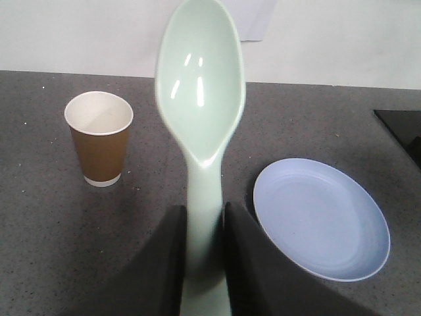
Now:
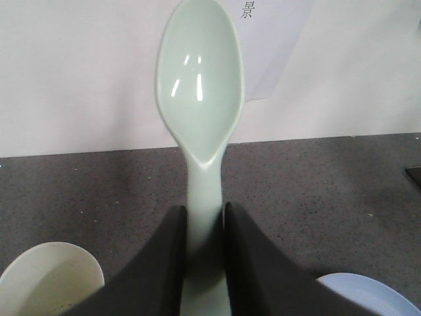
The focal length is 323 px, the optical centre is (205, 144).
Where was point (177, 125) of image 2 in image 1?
moved
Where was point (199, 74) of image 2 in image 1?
moved
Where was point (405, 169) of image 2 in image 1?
[374, 110]
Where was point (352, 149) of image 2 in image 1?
[332, 94]
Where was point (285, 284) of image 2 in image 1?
on the gripper
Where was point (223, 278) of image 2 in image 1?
on the gripper
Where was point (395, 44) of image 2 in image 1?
[362, 0]
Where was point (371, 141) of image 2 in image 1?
[350, 91]
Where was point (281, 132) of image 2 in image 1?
[272, 76]
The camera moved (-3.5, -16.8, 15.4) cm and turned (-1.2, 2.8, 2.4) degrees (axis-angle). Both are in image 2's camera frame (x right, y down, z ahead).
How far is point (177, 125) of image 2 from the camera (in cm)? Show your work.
Same point in image 1: it moved, so can't triangulate
Depth by eye ≈ 12.2 cm
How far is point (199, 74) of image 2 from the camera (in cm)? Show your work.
Same point in image 1: it moved, so can't triangulate
Depth by eye ≈ 12.9 cm
